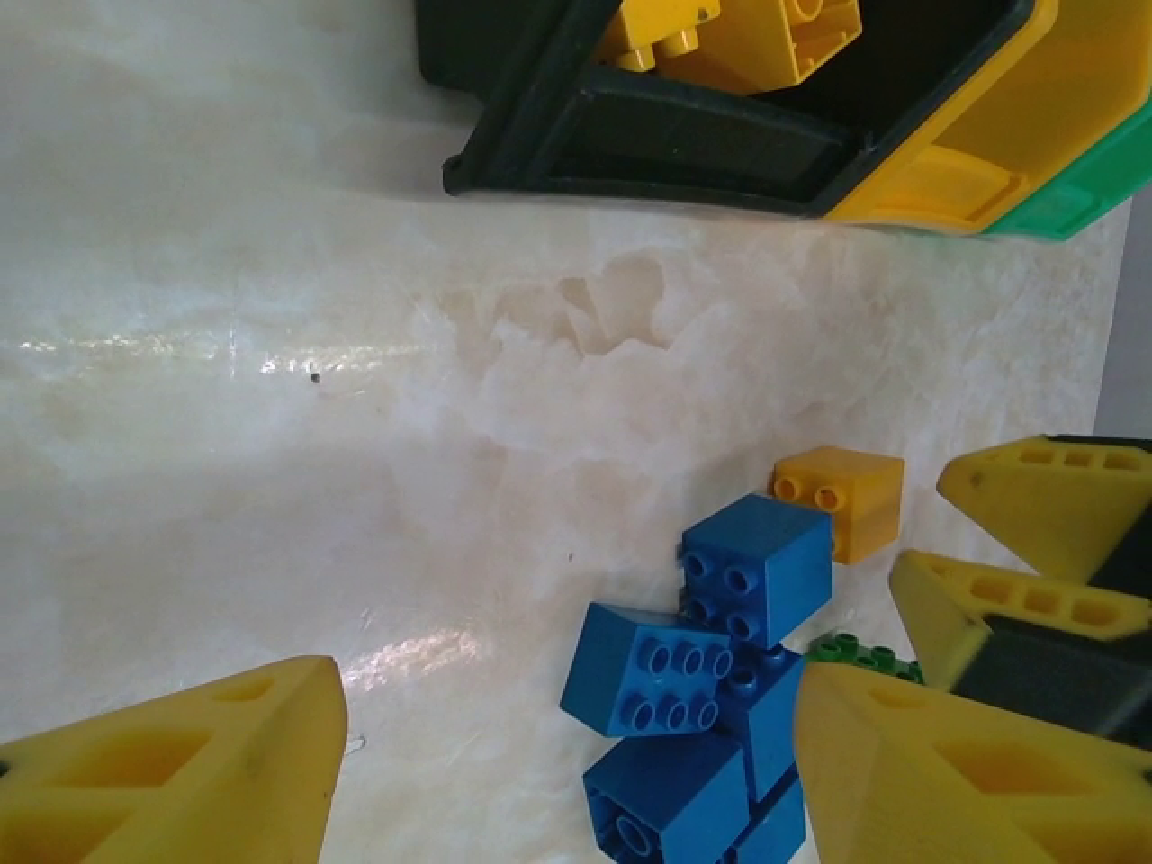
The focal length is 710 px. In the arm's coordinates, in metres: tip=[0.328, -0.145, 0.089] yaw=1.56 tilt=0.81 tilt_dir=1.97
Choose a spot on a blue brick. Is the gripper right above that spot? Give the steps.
Blue brick: at (645, 674)
Going straight down, the gripper lands at: (320, 559)
Offset right in the picture: about 0.083 m
Offset up in the picture: about -0.047 m
Picture right, in the arm's axes = (cos(yaw), sin(yaw)) = (cos(1.56), sin(1.56)) = (0.011, 1.000)
Picture up, in the arm's axes = (-sin(yaw), cos(yaw)) = (-1.000, 0.011)
Move = offset right * picture right + offset up * picture up = 0.083 * (0.011, 1.000) + (-0.047) * (-1.000, 0.011) = (0.048, 0.082) m
Goal = tip + move = (0.328, -0.145) + (0.048, 0.082) = (0.376, -0.063) m
Distance to move = sqrt(0.048^2 + 0.082^2) = 0.095 m
Lined up (within 0.02 m)? 0.095 >= 0.02, so no
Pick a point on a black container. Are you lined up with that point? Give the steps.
Black container: at (569, 125)
Going straight down, the gripper lands at: (320, 559)
Offset right in the picture: about 0.028 m
Offset up in the picture: about 0.082 m
Picture right, in the arm's axes = (cos(yaw), sin(yaw)) = (cos(1.56), sin(1.56)) = (0.011, 1.000)
Picture up, in the arm's axes = (-sin(yaw), cos(yaw)) = (-1.000, 0.011)
Move = offset right * picture right + offset up * picture up = 0.028 * (0.011, 1.000) + 0.082 * (-1.000, 0.011) = (-0.082, 0.029) m
Goal = tip + move = (0.328, -0.145) + (-0.082, 0.029) = (0.246, -0.116) m
Distance to move = sqrt((-0.082)^2 + 0.029^2) = 0.087 m
Lined up (within 0.02 m)? 0.087 >= 0.02, so no
